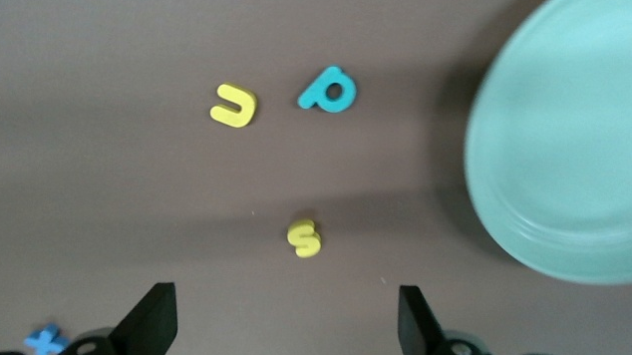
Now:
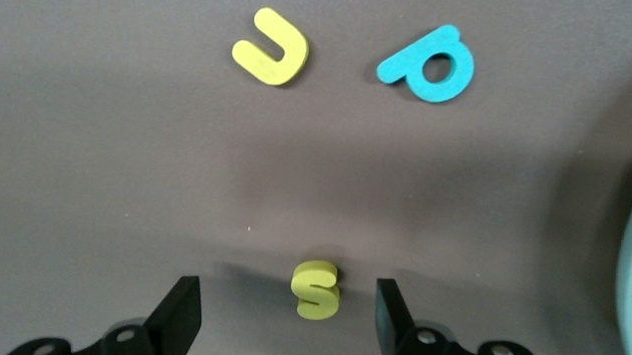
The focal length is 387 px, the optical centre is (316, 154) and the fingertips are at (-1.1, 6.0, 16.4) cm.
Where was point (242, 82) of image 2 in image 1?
[221, 128]
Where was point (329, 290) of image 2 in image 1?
[312, 236]
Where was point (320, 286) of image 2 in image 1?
[305, 235]
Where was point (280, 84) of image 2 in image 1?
[244, 125]
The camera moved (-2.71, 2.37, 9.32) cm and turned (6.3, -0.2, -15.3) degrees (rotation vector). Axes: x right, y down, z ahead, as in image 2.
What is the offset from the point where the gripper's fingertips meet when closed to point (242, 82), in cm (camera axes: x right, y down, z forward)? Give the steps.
In image 1: (221, 128)
Lens distortion: small
Corrected for the turn = (221, 128) rotated by (-6.3, 0.2, 15.3) degrees = (227, 146)
Disparity in y = 146 - 82 = 64 px
Pixels from centre = 146 - 154 = -8 px
Depth = (focal length * move down - pixels from centre * move ahead) / disparity = (387 * 2.37 - (-8) * 9.32) / 64 = (917.19 - (-74.56)) / 64 = 991.75 / 64 = 15.5 cm
Right of the camera = (x - centre x) * depth / focal length = (242 - 316) * 15.5 / 387 = -3.0 cm
Down from the camera = (y - centre y) * depth / focal length = (82 - 154) * 15.5 / 387 = -2.9 cm
From the fingertips = (right, down, depth) - fingertips = (-3.0, -2.9, 15.5) - (-1.1, 6.0, 16.4) = (-1.9, -8.9, -0.9) cm
If I closed now, would that point be between the fingertips? no
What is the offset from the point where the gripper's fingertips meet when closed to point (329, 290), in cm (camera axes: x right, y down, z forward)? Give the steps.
In image 1: (312, 236)
Lens distortion: small
Corrected for the turn = (312, 236) rotated by (-6.3, 0.2, 15.3) degrees = (285, 277)
Disparity in x = 285 - 329 = -44 px
Pixels from centre = 285 - 316 = -31 px
Depth = (focal length * move right - pixels from centre * move ahead) / disparity = (387 * (-2.71) - (-31) * 9.32) / (-44) = (-1048.77 - (-288.92)) / (-44) = -759.85 / (-44) = 17.3 cm
Right of the camera = (x - centre x) * depth / focal length = (329 - 316) * 17.3 / 387 = 0.6 cm
Down from the camera = (y - centre y) * depth / focal length = (290 - 154) * 17.3 / 387 = 6.1 cm
From the fingertips = (right, down, depth) - fingertips = (0.6, 6.1, 17.3) - (-1.1, 6.0, 16.4) = (1.7, 0.1, 0.9) cm
If I closed now, would that point be between the fingertips? maybe
